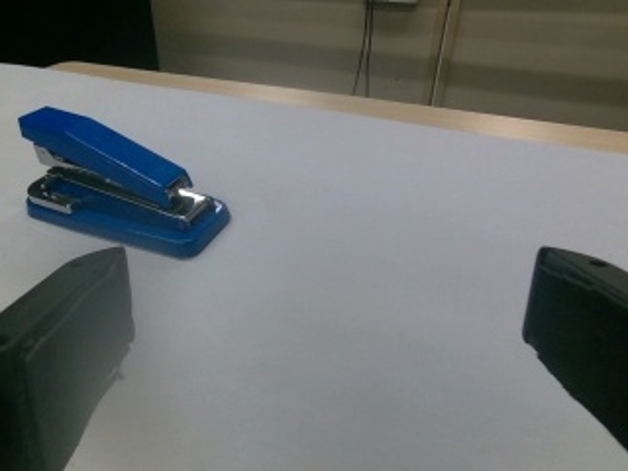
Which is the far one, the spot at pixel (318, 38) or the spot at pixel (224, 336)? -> spot at pixel (318, 38)
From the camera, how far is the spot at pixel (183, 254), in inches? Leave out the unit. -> 9.2
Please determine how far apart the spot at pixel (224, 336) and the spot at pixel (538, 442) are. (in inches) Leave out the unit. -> 5.1
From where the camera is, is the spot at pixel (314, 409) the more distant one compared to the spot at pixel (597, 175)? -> no
